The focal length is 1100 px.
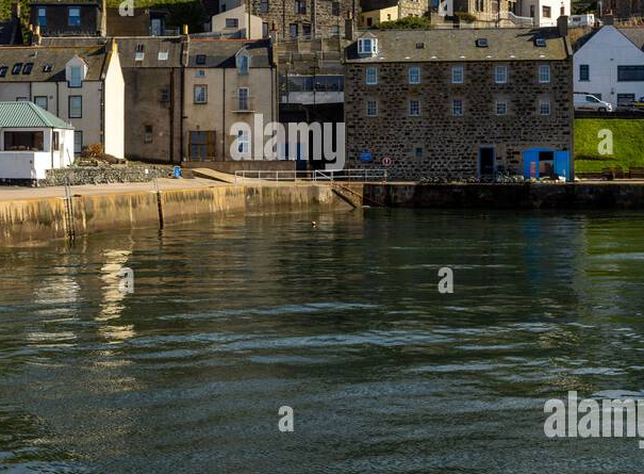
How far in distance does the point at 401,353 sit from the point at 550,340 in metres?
3.27

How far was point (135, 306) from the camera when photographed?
24930 millimetres

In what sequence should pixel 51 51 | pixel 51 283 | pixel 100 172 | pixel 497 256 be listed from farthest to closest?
1. pixel 51 51
2. pixel 100 172
3. pixel 497 256
4. pixel 51 283

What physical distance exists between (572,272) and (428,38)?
45.4 m

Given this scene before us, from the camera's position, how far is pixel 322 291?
27825mm

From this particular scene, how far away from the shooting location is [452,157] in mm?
73783

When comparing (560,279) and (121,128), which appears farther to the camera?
(121,128)

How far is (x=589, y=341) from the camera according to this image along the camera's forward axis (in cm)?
2087

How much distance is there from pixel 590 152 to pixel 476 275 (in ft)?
161

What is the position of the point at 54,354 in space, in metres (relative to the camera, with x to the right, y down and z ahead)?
(-4.67, 2.04, 19.13)

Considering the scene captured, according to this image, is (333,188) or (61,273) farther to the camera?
(333,188)

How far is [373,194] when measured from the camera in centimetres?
6595

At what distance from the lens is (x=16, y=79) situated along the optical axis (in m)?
72.3

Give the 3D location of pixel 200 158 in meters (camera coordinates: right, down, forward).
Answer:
(-8.34, -5.42, 75.05)

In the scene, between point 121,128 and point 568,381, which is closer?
point 568,381

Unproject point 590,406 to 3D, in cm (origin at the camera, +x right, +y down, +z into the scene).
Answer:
(369, 232, 1534)

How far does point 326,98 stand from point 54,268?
146 ft

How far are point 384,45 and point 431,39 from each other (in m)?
3.47

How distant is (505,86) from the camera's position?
72517 mm

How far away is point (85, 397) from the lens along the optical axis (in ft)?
51.4

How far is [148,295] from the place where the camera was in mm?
26723

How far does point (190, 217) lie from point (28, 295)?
2601 cm

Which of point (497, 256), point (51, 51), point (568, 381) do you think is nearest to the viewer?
point (568, 381)
